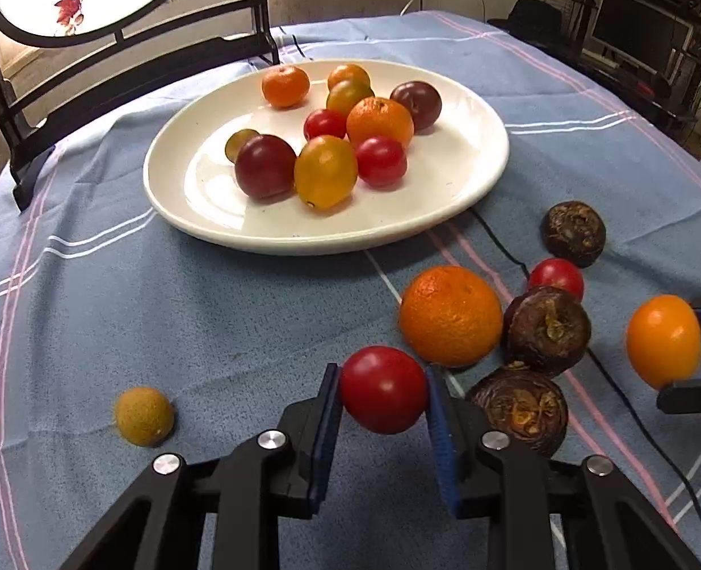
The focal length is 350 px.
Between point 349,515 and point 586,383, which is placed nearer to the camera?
point 349,515

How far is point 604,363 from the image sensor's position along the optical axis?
0.457 feet

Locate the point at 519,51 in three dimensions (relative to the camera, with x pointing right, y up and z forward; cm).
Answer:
(25.8, 37.5, 41.5)

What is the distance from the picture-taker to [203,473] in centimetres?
7.3

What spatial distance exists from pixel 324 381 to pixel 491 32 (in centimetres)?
66.5

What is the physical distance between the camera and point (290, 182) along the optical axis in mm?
198

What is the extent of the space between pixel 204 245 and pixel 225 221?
0.063 feet

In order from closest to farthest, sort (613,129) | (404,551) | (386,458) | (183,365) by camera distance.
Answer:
(404,551) < (386,458) < (183,365) < (613,129)

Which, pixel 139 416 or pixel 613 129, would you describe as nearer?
pixel 139 416

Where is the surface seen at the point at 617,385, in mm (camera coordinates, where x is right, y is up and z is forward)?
(132, -50, 131)

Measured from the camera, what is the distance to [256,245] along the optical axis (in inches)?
5.81

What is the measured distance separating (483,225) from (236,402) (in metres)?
0.164

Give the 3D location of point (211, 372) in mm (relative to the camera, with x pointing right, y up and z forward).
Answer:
(-64, -39, 146)

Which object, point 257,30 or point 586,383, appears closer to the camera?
point 586,383

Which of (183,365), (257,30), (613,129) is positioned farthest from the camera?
(257,30)

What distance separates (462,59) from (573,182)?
285 mm

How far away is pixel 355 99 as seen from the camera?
23.2cm

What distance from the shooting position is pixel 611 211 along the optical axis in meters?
0.204

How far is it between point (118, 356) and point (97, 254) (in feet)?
0.302

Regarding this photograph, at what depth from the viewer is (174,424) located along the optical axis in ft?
0.430

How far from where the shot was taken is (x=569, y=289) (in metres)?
0.141

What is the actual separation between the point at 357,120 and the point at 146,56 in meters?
1.006

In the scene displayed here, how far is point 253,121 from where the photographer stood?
27.1 centimetres
